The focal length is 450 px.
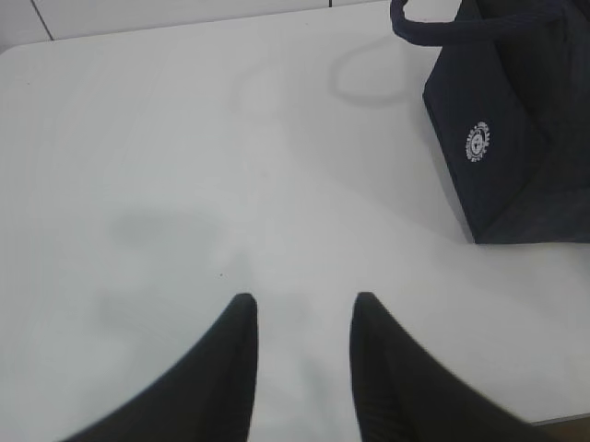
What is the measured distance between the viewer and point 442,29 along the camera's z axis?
25.8 centimetres

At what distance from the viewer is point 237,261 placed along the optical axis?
13.49 inches

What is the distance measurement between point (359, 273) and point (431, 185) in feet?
0.35

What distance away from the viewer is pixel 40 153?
1.354ft

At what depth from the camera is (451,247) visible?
347 millimetres

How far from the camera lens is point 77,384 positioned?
0.29m

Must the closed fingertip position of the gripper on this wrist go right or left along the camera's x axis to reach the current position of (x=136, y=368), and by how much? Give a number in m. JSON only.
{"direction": "left", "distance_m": 0.108}

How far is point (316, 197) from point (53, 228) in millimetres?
213

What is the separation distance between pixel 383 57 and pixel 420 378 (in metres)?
0.46

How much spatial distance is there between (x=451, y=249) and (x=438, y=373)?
280 mm

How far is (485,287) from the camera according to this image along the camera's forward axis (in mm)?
328

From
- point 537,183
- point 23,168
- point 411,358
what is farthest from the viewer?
point 23,168

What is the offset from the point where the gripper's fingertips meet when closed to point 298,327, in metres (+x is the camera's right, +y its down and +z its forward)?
(-0.002, 0.050, 0.192)

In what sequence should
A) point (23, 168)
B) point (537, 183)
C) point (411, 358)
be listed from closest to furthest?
point (411, 358)
point (537, 183)
point (23, 168)

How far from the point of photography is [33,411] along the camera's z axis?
28.5 cm

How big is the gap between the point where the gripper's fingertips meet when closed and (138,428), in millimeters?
62

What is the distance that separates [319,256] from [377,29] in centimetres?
31.0

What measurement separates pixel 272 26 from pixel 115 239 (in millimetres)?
314

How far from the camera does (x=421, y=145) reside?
41.0cm

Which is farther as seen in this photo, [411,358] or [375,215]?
[375,215]

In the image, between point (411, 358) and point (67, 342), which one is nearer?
point (411, 358)

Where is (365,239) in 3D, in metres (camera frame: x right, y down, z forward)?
(0.052, 0.025, 0.351)

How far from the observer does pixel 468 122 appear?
0.34m

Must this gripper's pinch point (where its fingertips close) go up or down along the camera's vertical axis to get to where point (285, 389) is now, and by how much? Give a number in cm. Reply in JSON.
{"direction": "down", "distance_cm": 8.3}

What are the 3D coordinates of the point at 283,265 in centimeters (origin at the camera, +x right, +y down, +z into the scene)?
(-1.1, 4.4, 34.0)

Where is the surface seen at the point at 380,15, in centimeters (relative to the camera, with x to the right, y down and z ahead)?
(9.7, -23.0, 54.2)
